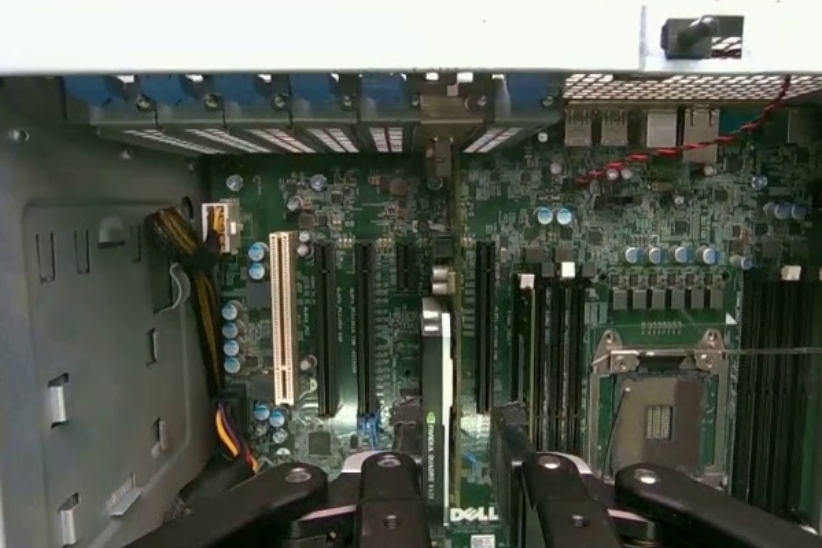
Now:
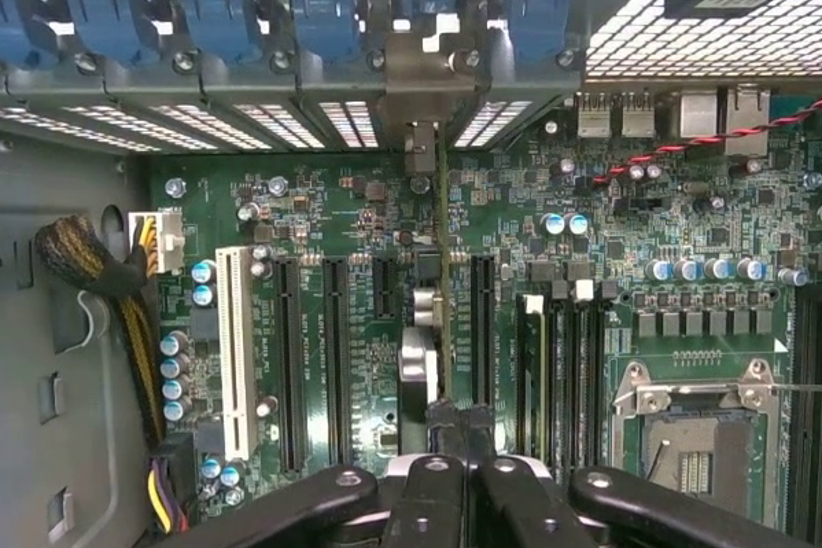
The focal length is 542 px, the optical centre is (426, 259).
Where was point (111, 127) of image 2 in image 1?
[205, 139]
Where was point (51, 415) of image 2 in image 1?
[151, 361]
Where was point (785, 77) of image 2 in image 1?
[730, 100]
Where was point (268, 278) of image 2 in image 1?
[309, 257]
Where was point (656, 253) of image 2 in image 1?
[629, 241]
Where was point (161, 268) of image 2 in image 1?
[227, 248]
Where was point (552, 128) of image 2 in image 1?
[543, 137]
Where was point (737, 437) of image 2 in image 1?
[693, 393]
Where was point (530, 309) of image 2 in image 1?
[523, 285]
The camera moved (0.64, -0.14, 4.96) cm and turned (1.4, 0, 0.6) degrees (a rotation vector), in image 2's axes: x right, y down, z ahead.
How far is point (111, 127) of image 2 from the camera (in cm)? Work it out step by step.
In image 1: (205, 139)
Lens distortion: small
Without the rotation = (205, 139) rotated by (-1.4, 0, -0.6) degrees = (205, 155)
Shift in x = 205 - 111 = 94 px
Pixels from centre = 205 - 426 = -221 px
Depth = (focal length * move right - pixels from centre * move ahead) / shift = (542 * 0.64 - (-221) * 4.96) / 94 = (346.88 - (-1096.16)) / 94 = 1443.04 / 94 = 15.4 cm
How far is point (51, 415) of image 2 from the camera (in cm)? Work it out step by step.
In image 1: (151, 361)
Lens distortion: small
Without the rotation = (151, 361) rotated by (-1.4, 0, -0.6) degrees = (151, 378)
Shift in x = 151 - 51 = 100 px
Pixels from centre = 151 - 426 = -275 px
Depth = (focal length * move right - pixels from centre * move ahead) / shift = (542 * 0.64 - (-275) * 4.96) / 100 = (346.88 - (-1364)) / 100 = 1710.88 / 100 = 17.1 cm
